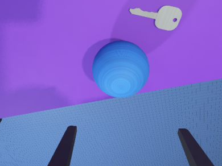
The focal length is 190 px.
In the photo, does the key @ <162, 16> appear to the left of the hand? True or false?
false
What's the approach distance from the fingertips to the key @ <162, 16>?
approx. 3.2 in
